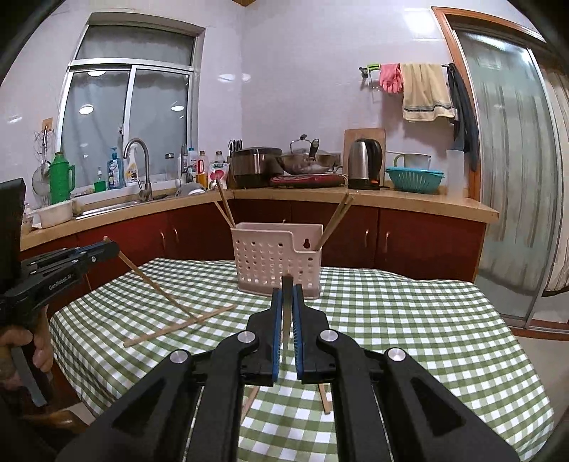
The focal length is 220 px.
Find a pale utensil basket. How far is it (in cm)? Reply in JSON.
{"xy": [269, 251], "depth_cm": 42.6}
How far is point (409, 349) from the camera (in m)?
0.26
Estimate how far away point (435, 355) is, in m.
0.24
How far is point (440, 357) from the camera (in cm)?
23.0
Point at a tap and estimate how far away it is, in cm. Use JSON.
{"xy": [145, 193], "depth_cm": 105.7}
